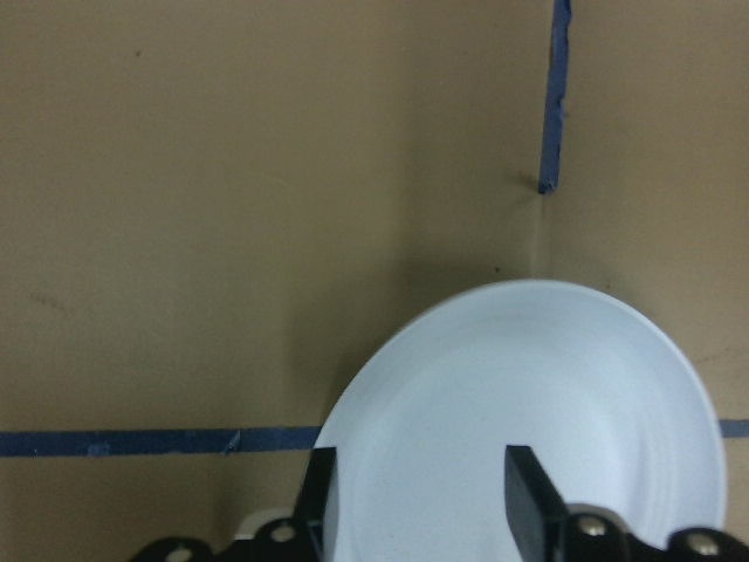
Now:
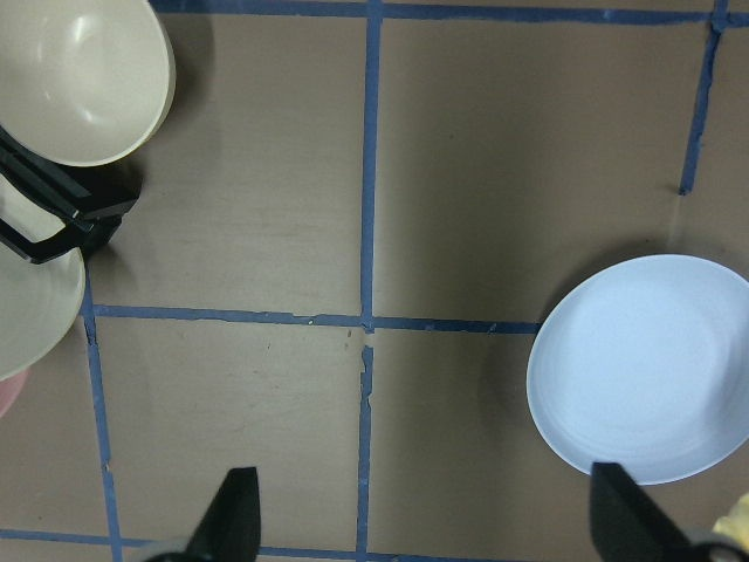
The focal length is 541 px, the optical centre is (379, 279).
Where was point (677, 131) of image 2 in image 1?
[527, 89]
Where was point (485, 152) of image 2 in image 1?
[204, 95]
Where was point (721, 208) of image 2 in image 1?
[601, 219]
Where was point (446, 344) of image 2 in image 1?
[137, 484]
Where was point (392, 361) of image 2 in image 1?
[13, 531]
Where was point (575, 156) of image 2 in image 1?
[370, 116]
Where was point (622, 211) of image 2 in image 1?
[453, 217]
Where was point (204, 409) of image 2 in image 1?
out of view
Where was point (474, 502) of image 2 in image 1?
out of view
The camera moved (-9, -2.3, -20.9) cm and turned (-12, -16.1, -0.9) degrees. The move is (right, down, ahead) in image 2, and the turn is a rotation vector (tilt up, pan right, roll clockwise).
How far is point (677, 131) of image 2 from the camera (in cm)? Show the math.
In image 1: (527, 89)
Lens distortion: small
Without the rotation = (527, 89) rotated by (12, 16.1, 0.9) degrees = (745, -86)
Parallax in y = -86 − 131 = -217 px
Pixels from centre = -86 − 279 = -365 px
Depth = (focal length × move down − pixels from centre × move ahead) ÷ parallax = (541 × (-2.3) − (-365) × (-20.9)) ÷ (-217) = (-1244.3 − 7628.5) ÷ (-217) = -8872.8 ÷ (-217) = 40.9 cm
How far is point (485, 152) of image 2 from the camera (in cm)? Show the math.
In image 1: (204, 95)
Lens distortion: small
Without the rotation = (204, 95) rotated by (12, 16.1, 0.9) degrees = (357, -32)
Parallax in y = -32 − 152 = -184 px
Pixels from centre = -32 − 279 = -311 px
Depth = (focal length × move down − pixels from centre × move ahead) ÷ parallax = (541 × (-2.3) − (-311) × (-20.9)) ÷ (-184) = (-1244.3 − 6499.9) ÷ (-184) = -7744.2 ÷ (-184) = 42.1 cm
